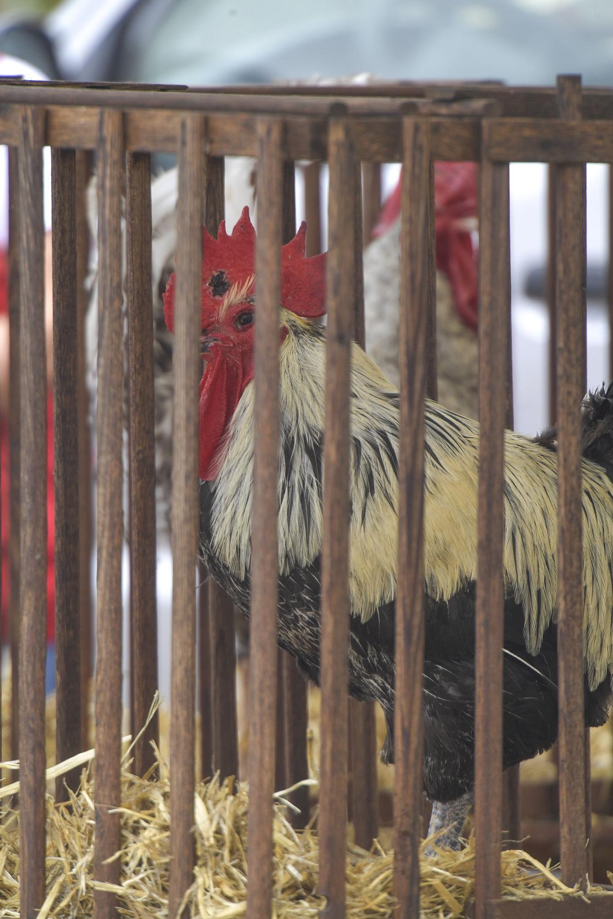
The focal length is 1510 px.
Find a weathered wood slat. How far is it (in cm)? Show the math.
Position in the image: (571, 502)
Edge pixels: (571, 77), (571, 882)
Apparent size = 882 - 77 = 805 px
Physical size ~ 51.0 cm
Distance = focal length * physical size / apparent size = 1510 * 51.0 / 805 = 95.7 cm
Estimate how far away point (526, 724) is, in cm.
109.7
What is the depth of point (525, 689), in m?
1.08
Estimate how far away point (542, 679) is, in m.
1.09
